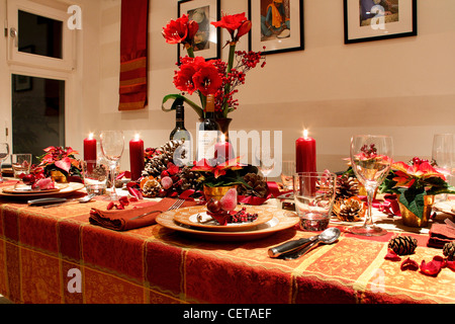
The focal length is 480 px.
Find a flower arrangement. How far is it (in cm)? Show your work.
Position in the image: (210, 69)
Endpoints: (201, 117), (223, 15)
Apparent size = sqrt((223 - 201)**2 + (117 - 15)**2) = 104 px
True size ~ 36.0 cm
Depth = focal length * true size / apparent size = 480 * 36.0 / 104 = 166.2 cm
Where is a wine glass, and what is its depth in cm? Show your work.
Position in the image: (370, 172)
Endpoints: (367, 235), (372, 135)
Apparent size = sqrt((372 - 367)**2 + (235 - 135)**2) = 100 px
True size ~ 24.0 cm
Depth = focal length * true size / apparent size = 480 * 24.0 / 100 = 115.2 cm
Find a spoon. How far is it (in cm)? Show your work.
Position in the image: (302, 242)
Endpoints: (269, 253), (339, 231)
Apparent size = sqrt((339 - 269)**2 + (253 - 231)**2) = 73 px
True size ~ 15.1 cm
Depth = focal length * true size / apparent size = 480 * 15.1 / 73 = 99.3 cm
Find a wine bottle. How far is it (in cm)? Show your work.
Position in the image: (207, 133)
Endpoints: (205, 158), (211, 94)
Apparent size = sqrt((211 - 205)**2 + (158 - 94)**2) = 64 px
True size ~ 21.6 cm
Depth = focal length * true size / apparent size = 480 * 21.6 / 64 = 162.0 cm
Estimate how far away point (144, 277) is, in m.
1.080
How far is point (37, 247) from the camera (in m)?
1.324
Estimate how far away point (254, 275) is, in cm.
93.3
